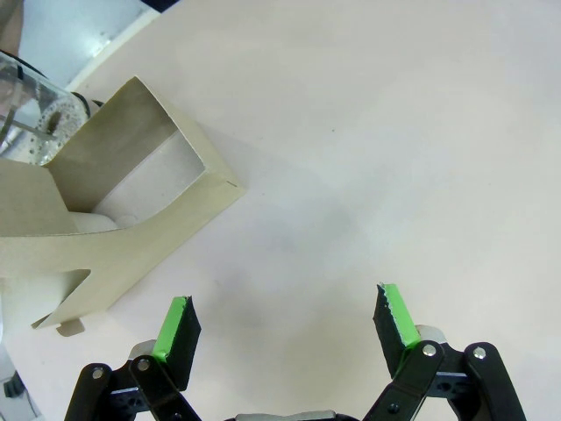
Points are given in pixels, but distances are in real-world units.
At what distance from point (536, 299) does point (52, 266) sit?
1.148ft

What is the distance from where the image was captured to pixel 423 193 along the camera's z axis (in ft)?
0.747

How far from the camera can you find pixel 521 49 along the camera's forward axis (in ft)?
0.717

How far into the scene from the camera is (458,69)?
229mm

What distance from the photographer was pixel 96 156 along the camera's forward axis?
207 millimetres

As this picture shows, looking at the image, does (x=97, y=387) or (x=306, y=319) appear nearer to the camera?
(x=97, y=387)

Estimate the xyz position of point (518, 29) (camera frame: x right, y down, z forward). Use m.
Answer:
(0.247, -0.193, 0.220)

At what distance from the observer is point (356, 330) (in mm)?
228

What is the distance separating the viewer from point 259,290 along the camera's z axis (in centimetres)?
24.1

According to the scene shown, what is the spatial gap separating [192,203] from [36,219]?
3.65 inches

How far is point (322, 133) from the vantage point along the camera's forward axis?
24.3cm

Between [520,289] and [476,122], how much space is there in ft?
0.480

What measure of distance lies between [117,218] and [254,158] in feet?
0.451

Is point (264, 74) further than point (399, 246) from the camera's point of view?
Yes

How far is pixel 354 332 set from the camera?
22.8 cm

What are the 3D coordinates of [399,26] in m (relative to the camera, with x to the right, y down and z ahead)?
(0.108, -0.171, 0.239)

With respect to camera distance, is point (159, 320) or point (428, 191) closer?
point (428, 191)
